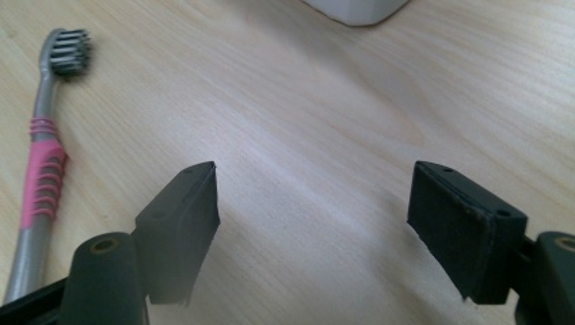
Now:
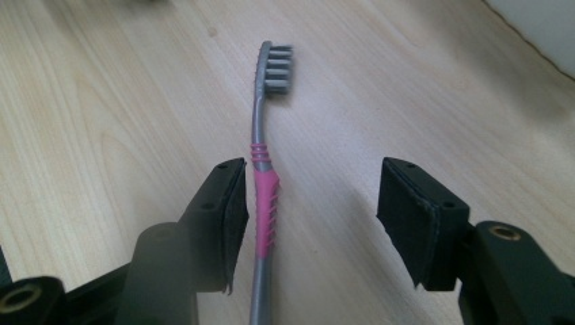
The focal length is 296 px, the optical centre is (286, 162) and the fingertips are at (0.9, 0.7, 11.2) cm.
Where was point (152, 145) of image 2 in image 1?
out of view
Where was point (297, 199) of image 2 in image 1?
[89, 168]
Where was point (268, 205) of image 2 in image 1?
[37, 171]
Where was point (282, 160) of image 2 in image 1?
[75, 134]
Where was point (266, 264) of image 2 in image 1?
[33, 236]
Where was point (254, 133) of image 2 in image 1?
[36, 108]
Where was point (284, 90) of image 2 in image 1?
[75, 68]
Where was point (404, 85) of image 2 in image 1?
[200, 50]
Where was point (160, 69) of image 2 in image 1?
out of view
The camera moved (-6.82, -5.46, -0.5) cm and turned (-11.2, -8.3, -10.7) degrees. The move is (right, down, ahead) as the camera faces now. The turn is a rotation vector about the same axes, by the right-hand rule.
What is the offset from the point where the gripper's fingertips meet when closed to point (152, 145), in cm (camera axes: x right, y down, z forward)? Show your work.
Same point in image 1: out of view, so can't triangulate
Depth ~ 15.4 cm
Right of the camera = (x - centre x) * depth / focal length = (152 - 286) * 15.4 / 296 = -7.0 cm
Down from the camera = (y - centre y) * depth / focal length = (145 - 162) * 15.4 / 296 = -0.9 cm
From the fingertips = (right, down, depth) - fingertips = (-7.0, -0.9, 15.4) - (0.9, 0.7, 11.2) = (-7.9, -1.6, 4.2) cm
Between the fingers? no
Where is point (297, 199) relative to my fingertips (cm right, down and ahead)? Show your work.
Same point in image 1: (89, 168)
Lens distortion: small
Without the rotation = (89, 168) rotated by (11.2, 8.3, 10.7) degrees = (149, 81)
Parallax in x = 149 - 297 = -148 px
Pixels from centre = 149 - 286 = -137 px
Depth = (focal length * move right - pixels from centre * move ahead) / parallax = (296 * (-6.82) - (-137) * (-0.5)) / (-148) = (-2018.72 - 68.5) / (-148) = -2087.22 / (-148) = 14.1 cm
Right of the camera = (x - centre x) * depth / focal length = (297 - 286) * 14.1 / 296 = 0.5 cm
Down from the camera = (y - centre y) * depth / focal length = (199 - 162) * 14.1 / 296 = 1.8 cm
From the fingertips = (right, down, depth) - fingertips = (0.5, 1.8, 14.1) - (0.9, 0.7, 11.2) = (-0.4, 1.1, 2.9) cm
Between the fingers? no
